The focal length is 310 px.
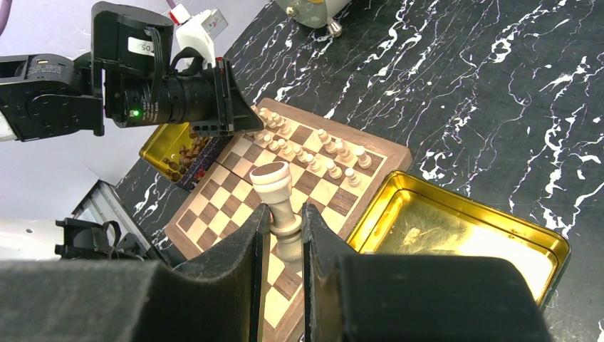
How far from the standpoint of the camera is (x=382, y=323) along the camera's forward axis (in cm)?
3.0

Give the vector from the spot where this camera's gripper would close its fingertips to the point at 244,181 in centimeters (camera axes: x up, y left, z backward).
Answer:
(0.7, 8.1, -32.6)

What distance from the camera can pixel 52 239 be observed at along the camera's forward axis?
38.6 centimetres

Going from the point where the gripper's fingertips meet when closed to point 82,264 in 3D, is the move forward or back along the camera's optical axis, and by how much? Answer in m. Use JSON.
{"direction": "back", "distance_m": 0.116}

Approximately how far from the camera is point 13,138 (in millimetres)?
281

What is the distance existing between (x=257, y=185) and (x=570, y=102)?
392 mm

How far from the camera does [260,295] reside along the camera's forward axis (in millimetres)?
95

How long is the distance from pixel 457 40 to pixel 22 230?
0.63 m

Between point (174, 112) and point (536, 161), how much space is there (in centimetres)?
40.6

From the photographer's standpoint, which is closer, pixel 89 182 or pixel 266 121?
pixel 266 121

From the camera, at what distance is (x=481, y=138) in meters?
0.37

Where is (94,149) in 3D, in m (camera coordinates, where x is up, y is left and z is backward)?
(0.056, 0.464, -0.682)

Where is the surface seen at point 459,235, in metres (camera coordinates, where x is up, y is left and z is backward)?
(-0.065, -0.166, -0.326)

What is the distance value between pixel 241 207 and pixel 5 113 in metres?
0.27

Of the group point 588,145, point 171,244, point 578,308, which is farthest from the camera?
point 171,244

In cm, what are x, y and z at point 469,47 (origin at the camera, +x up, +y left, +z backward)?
(18.2, -23.9, -43.9)

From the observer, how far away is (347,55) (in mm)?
544

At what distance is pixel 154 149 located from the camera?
2.020 feet

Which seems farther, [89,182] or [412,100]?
[89,182]

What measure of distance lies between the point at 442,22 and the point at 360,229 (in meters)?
0.37

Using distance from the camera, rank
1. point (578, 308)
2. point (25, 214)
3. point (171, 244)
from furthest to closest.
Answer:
point (25, 214)
point (171, 244)
point (578, 308)

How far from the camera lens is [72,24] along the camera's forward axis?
1.871 feet

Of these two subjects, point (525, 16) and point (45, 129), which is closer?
point (45, 129)

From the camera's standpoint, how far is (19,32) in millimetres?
529

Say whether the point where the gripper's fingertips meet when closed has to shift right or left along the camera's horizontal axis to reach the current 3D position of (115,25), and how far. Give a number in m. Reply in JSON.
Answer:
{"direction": "left", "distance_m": 0.166}

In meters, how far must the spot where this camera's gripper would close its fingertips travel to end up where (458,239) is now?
0.25
